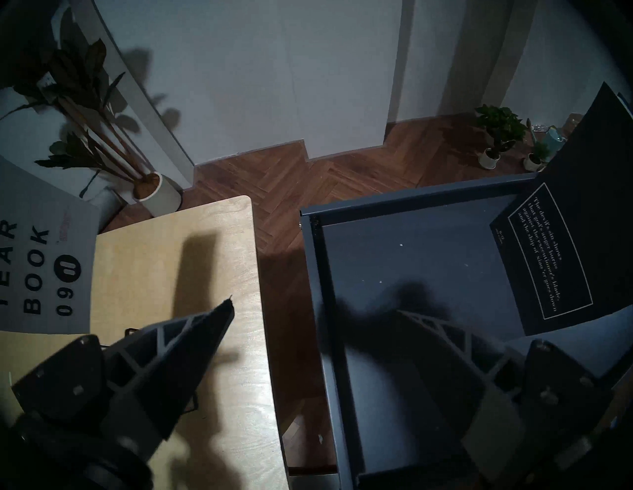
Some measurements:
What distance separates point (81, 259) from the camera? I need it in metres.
Around 0.23m
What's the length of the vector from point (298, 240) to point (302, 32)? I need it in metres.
Around 0.95m
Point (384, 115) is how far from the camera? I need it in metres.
Around 1.32m
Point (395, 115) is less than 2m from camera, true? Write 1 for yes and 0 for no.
1
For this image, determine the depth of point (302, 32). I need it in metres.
Around 0.87m
